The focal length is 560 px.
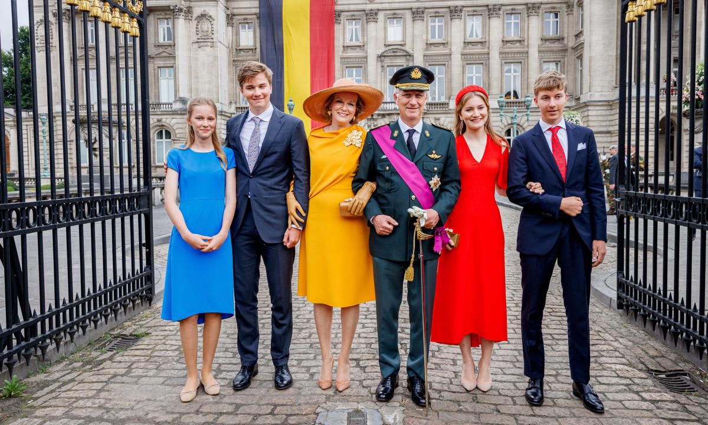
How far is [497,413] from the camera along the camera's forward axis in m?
3.82

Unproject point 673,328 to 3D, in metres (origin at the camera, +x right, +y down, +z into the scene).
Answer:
(2.96, 1.07, 5.18)

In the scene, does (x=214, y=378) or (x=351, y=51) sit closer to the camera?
(x=214, y=378)

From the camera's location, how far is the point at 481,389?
4.23 m

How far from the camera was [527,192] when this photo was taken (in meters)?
4.05

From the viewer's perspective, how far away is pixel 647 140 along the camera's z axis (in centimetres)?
568

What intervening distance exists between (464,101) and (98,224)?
52.8 ft

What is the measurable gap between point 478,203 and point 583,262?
855 millimetres

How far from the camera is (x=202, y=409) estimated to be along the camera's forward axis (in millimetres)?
3928

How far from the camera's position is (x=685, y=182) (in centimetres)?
2030

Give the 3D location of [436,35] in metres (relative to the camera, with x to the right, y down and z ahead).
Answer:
(6.68, -14.34, 45.41)

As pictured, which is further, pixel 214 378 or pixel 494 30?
pixel 494 30

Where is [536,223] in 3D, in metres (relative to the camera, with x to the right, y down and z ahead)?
(1.34, 0.08, 4.11)

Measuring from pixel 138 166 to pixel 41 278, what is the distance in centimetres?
275

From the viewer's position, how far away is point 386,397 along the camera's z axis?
3.98 metres

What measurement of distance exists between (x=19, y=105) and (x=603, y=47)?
1622 inches

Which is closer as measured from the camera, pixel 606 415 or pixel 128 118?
pixel 606 415

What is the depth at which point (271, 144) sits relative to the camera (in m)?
4.32

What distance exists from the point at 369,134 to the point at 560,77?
1.45 m

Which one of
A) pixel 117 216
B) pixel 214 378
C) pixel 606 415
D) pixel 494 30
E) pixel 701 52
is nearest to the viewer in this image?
pixel 606 415

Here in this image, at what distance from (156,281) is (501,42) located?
41.9m

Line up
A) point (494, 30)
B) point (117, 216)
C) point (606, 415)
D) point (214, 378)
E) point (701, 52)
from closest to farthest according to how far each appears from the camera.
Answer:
point (606, 415) < point (214, 378) < point (117, 216) < point (701, 52) < point (494, 30)

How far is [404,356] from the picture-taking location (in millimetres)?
5066
